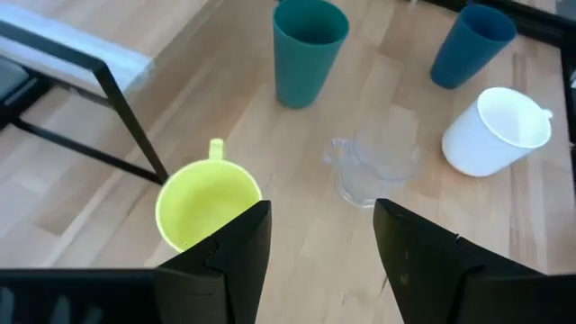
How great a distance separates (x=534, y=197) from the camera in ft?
1.28

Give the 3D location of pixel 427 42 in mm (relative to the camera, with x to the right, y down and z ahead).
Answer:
(247, -222, 524)

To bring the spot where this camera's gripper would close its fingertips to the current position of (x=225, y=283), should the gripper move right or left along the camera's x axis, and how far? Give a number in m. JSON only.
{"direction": "left", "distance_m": 0.023}

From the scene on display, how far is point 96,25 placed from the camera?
242 millimetres

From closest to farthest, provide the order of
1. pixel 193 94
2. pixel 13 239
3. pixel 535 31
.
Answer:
pixel 13 239
pixel 193 94
pixel 535 31

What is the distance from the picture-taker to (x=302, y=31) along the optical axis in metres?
0.37

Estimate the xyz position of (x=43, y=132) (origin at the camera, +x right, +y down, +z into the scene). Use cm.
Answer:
(-29.8, -3.9, 34.8)

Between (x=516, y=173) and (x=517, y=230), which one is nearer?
(x=517, y=230)

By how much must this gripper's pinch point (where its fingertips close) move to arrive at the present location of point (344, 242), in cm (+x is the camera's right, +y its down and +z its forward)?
(5.1, 6.9, 22.1)

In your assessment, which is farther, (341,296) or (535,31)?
(535,31)

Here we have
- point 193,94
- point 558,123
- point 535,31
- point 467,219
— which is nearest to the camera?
point 467,219

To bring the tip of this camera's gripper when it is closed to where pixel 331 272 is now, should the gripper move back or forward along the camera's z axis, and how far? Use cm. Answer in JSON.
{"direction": "forward", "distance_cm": 20.3}

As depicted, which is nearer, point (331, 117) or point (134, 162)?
point (134, 162)

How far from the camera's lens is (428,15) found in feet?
1.86

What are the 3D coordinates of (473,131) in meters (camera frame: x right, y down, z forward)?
(0.216, -0.039, 0.340)

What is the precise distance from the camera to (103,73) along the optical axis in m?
0.19

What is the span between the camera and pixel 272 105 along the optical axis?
0.41 meters

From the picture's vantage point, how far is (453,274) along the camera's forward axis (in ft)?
0.19

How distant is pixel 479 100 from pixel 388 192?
0.496 ft

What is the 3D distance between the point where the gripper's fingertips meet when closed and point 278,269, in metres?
0.22

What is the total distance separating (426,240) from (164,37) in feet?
0.85

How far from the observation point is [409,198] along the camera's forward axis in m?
0.37

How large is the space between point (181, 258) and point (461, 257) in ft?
0.20

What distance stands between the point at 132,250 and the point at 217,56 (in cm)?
29.6

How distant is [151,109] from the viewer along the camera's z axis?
1.254ft

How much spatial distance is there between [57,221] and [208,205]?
0.16m

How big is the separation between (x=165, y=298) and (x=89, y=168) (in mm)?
367
